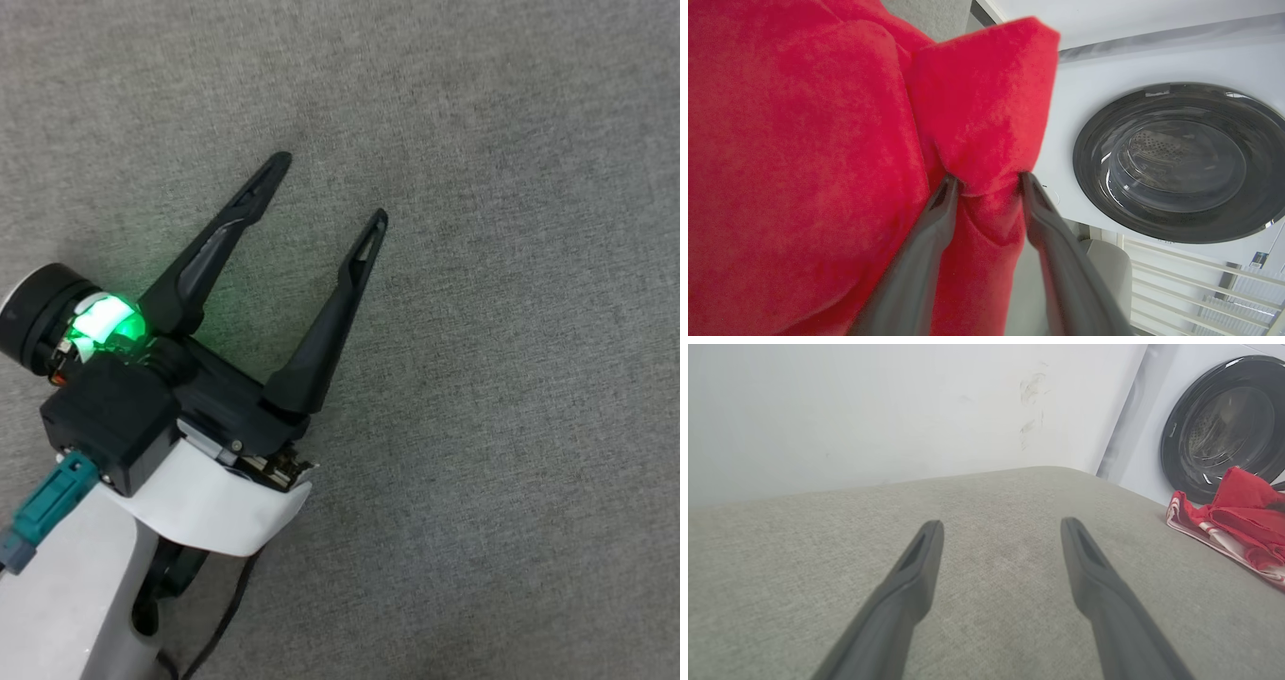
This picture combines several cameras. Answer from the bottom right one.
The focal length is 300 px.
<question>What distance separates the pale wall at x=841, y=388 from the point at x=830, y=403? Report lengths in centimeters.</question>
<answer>Around 2.5 cm</answer>
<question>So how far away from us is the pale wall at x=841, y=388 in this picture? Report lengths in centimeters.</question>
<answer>Around 42.2 cm</answer>
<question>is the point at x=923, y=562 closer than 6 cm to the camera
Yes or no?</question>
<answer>No</answer>
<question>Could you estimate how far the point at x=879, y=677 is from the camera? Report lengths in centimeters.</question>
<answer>Around 6.1 cm</answer>
